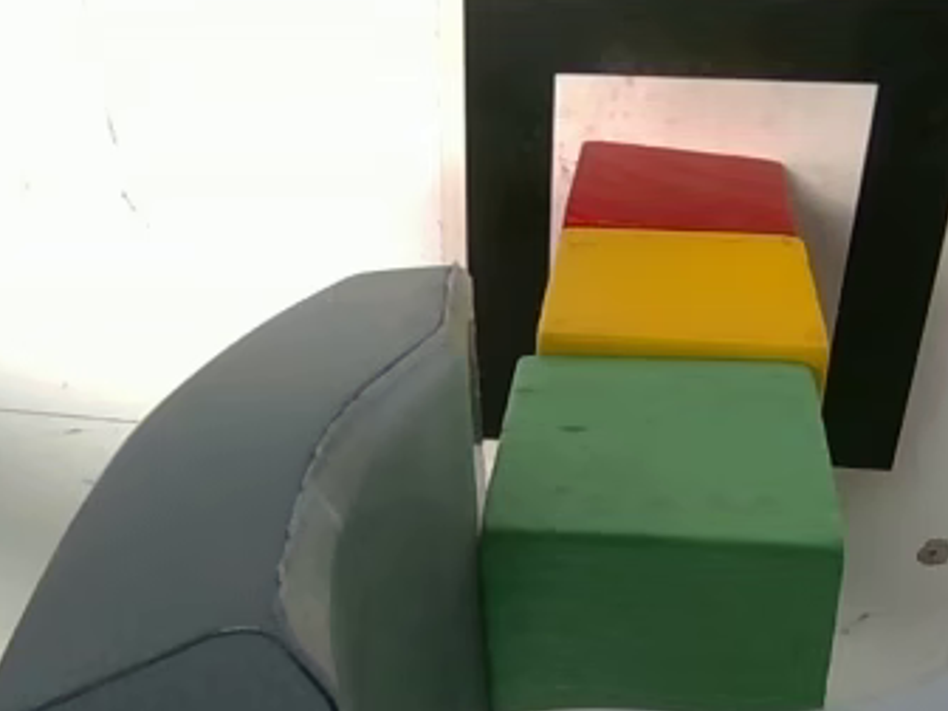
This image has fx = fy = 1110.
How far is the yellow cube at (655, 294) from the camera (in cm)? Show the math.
Physical size ~ 4.0 cm
Endpoints: (551, 283), (820, 313)
Size in the image = sqrt((820 - 551)**2 + (313 - 283)**2) = 271 px
Depth = focal length * physical size / size in the image = 1110 * 4.0 / 271 = 16.4 cm
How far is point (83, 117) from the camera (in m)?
0.24
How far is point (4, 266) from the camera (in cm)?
26.4
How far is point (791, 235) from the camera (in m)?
0.19
